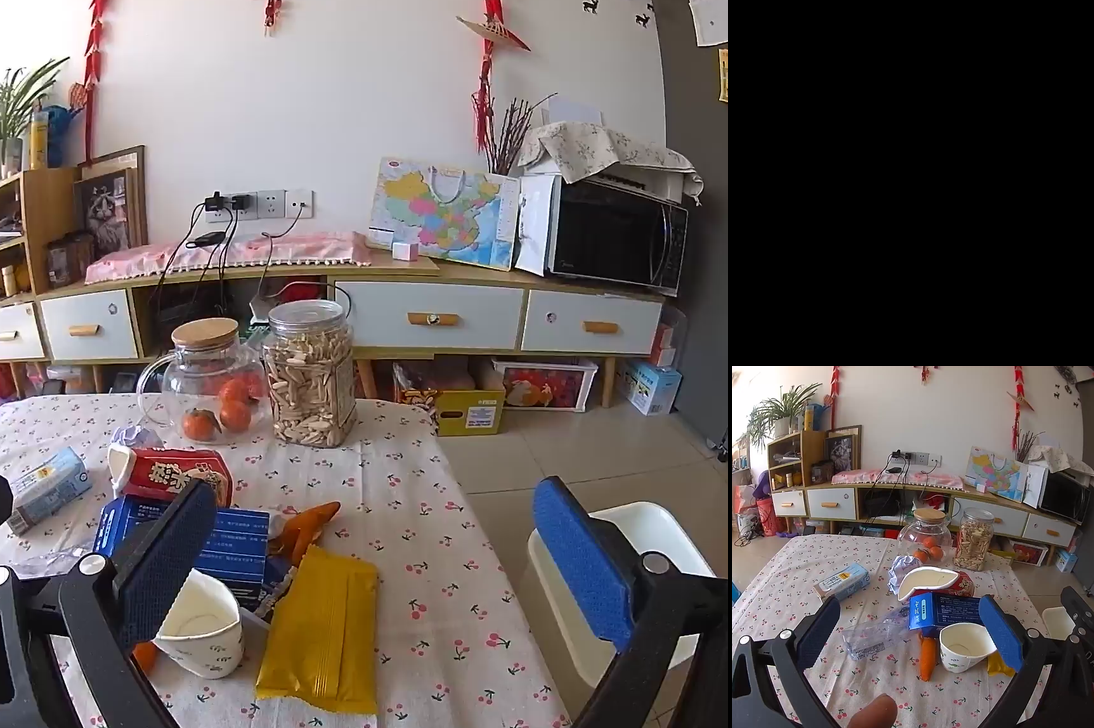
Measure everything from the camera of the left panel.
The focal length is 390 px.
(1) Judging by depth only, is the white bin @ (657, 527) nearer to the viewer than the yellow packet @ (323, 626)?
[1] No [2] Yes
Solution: [1] No
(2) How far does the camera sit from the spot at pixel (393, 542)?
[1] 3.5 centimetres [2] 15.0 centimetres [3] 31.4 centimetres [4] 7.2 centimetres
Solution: [3] 31.4 centimetres
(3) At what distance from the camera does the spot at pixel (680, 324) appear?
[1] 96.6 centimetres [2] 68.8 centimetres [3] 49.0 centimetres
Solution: [1] 96.6 centimetres
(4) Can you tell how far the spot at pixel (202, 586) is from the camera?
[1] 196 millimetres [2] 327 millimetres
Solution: [1] 196 millimetres
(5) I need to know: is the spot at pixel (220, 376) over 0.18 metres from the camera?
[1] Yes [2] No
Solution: [1] Yes
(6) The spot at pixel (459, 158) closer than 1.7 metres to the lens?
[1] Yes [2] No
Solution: [1] Yes
